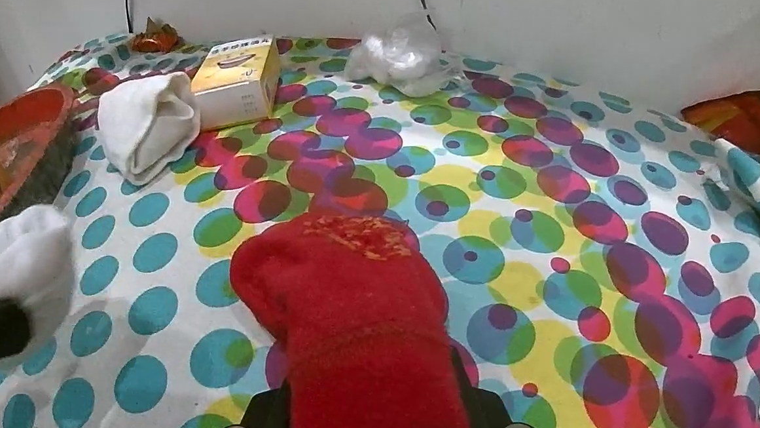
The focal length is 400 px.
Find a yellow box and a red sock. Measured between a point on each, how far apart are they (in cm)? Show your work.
Yellow box: pixel (237, 79), depth ≈ 21.7 cm
Red sock: pixel (353, 304), depth ≈ 9.4 cm
Difference across the image ≈ 14.2 cm
Depth difference = 21.7 - 9.4 = 12.3 cm
Total distance = √(difference across the image² + depth difference²) = √(14.2² + 12.3²) = 18.8 cm
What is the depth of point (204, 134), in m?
0.234
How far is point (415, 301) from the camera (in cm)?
9.8
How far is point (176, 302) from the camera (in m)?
0.154
